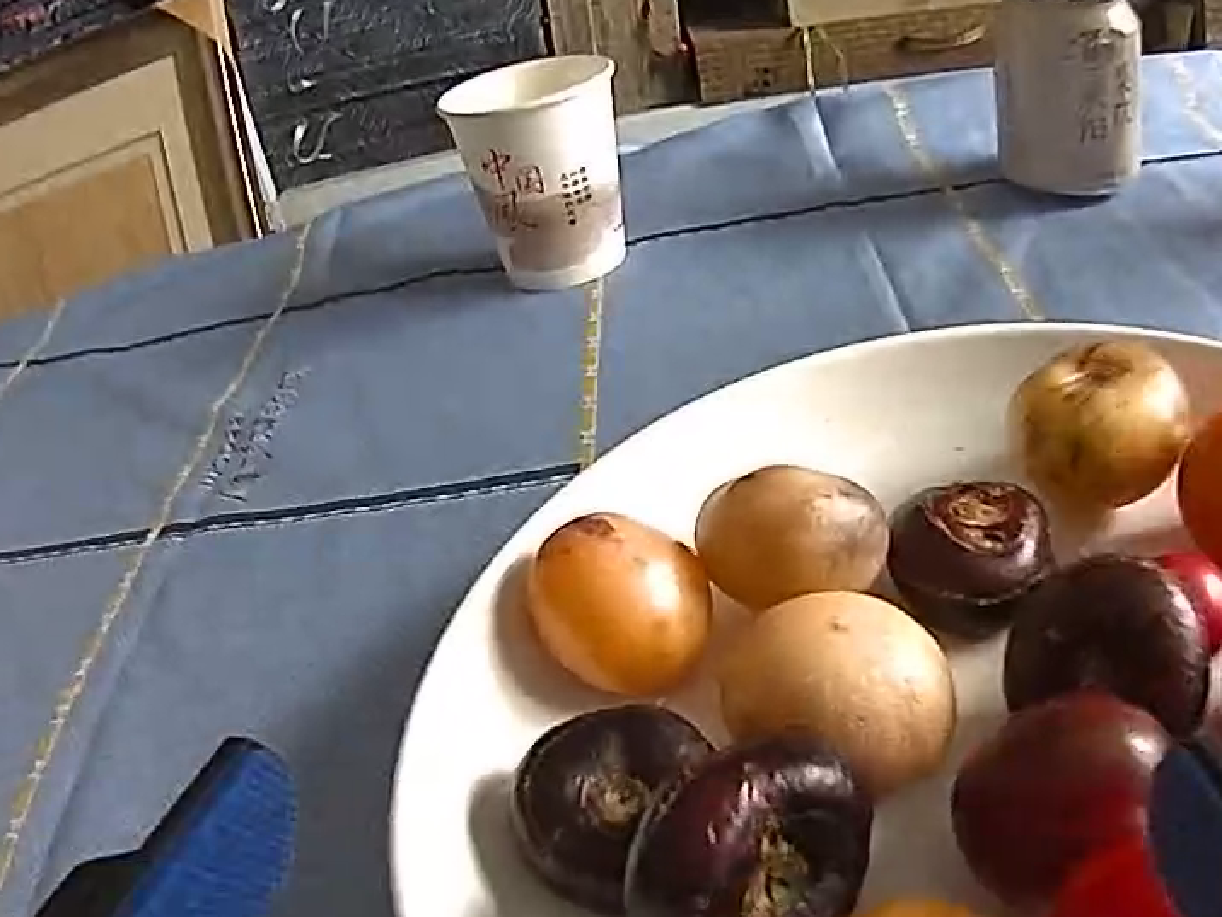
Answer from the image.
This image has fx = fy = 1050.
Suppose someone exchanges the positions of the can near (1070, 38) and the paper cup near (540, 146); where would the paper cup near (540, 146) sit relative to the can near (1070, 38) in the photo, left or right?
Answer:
right
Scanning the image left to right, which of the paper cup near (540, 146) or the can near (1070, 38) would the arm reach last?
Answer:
the can
